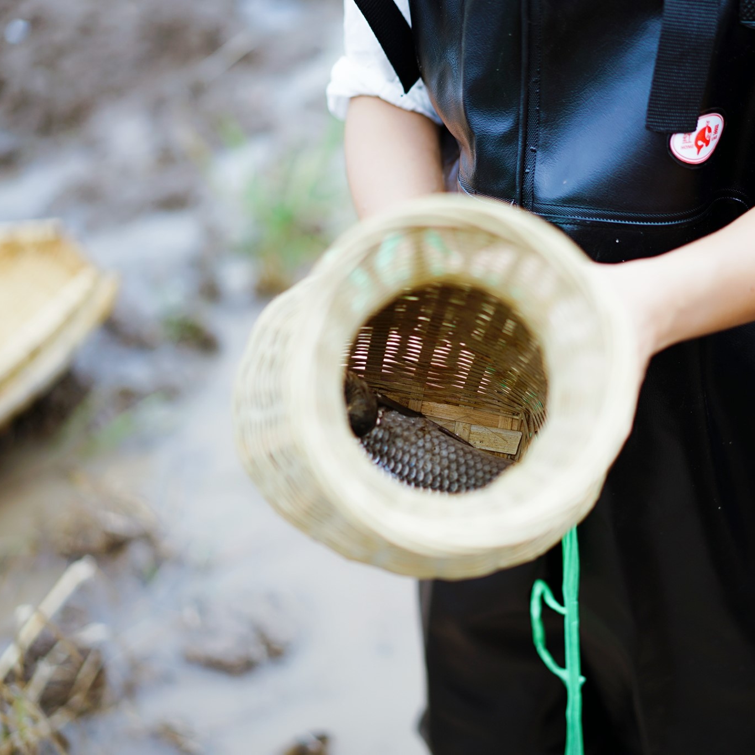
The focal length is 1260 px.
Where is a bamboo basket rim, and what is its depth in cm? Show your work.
Location: (518, 483)
Endpoints: (410, 572), (508, 208)
Apparent size = √((508 − 410)² + (572 − 208)²) = 377 px
Actual size ≈ 17.7 cm
Depth = focal length × actual size / apparent size = 1260 × 17.7 / 377 = 59.2 cm
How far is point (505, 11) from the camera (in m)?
0.757
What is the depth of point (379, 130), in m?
0.913
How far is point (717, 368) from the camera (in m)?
0.837
